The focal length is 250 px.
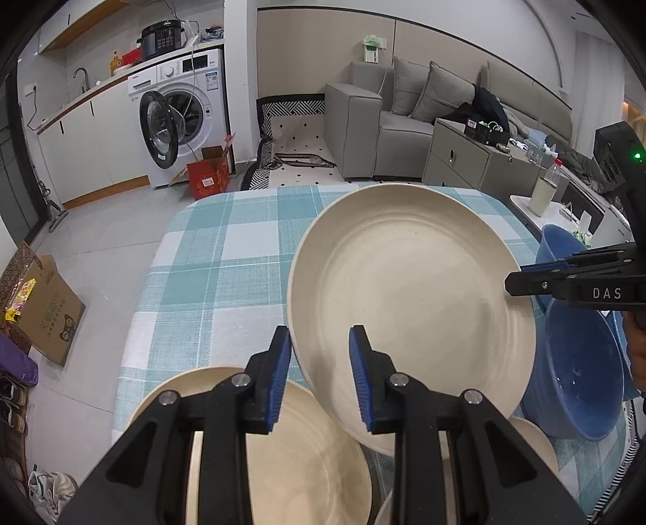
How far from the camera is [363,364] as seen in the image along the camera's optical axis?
0.284 feet

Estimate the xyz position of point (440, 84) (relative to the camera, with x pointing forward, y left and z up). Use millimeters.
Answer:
(1140, -774, 1197)

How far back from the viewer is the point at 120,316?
72.4 cm

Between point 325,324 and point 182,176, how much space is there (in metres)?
1.529

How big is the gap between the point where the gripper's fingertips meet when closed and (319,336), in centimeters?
0.6

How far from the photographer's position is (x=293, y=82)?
59.09 inches

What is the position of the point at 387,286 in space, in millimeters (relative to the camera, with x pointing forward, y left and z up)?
(164, -45, -12)

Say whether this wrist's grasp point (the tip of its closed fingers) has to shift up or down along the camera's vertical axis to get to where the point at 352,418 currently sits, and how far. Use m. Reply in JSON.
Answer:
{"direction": "down", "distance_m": 0.040}

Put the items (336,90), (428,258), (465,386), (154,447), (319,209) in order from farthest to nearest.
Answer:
(336,90) → (319,209) → (428,258) → (465,386) → (154,447)

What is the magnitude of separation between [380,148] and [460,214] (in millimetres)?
1254

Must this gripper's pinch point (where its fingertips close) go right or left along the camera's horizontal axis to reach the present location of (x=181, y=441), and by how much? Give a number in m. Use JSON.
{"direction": "left", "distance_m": 0.041}

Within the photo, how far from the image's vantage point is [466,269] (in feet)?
0.569

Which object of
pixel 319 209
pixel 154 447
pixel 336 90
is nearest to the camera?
pixel 154 447

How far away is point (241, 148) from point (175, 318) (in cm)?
143.0

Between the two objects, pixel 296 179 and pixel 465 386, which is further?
pixel 296 179

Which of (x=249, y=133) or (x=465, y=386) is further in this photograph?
(x=249, y=133)

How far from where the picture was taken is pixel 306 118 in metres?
1.729

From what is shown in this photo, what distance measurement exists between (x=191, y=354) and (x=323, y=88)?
6.602 feet

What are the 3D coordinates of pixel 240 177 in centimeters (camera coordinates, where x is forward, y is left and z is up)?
(142.5, 50.9, 56.6)

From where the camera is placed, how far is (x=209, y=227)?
1.158 feet

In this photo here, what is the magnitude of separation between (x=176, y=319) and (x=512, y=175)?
1.126 m

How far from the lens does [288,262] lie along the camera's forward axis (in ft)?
1.003

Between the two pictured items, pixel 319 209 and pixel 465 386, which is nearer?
pixel 465 386

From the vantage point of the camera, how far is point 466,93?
117.7 cm

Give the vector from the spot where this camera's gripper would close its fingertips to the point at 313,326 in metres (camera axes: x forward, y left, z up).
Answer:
(0.005, 0.004, 0.002)

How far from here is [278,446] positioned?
15.7cm

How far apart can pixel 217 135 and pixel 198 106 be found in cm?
22.5
